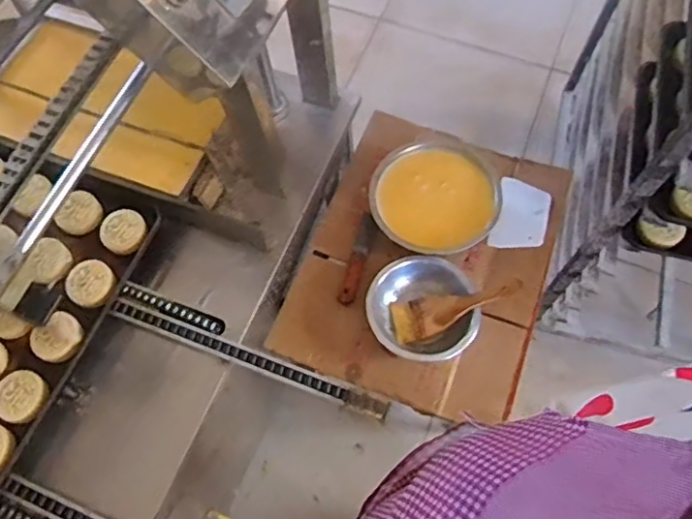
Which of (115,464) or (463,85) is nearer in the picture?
(115,464)

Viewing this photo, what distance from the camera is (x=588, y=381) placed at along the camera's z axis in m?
1.506

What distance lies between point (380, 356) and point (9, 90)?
0.788 meters

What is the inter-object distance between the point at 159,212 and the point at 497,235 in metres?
0.602

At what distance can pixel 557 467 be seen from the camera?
0.321 m

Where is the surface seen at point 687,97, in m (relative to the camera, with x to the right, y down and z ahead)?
(0.507, -0.241, 0.889)

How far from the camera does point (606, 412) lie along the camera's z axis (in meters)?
0.378

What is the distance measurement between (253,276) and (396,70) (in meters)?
1.330

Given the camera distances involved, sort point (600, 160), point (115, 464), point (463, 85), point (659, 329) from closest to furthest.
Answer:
point (115, 464), point (600, 160), point (659, 329), point (463, 85)

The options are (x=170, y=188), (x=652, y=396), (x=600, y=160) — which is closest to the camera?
(x=652, y=396)

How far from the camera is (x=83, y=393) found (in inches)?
34.96

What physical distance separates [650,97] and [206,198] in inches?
30.87

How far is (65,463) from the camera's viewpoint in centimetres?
85.6

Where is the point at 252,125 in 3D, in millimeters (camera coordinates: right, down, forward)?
(-132, -189, 844)

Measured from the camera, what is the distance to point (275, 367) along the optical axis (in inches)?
34.84

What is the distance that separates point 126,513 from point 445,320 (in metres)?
0.570

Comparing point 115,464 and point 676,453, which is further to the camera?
point 115,464

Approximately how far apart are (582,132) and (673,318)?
1.777 feet

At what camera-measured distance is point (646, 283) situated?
161.1 centimetres

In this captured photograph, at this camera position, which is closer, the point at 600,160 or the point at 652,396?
the point at 652,396

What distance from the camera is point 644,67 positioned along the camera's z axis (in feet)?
3.707

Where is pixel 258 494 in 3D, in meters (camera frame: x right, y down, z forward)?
(-0.205, 0.549, 1.398)

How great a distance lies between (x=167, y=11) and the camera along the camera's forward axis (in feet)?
2.170
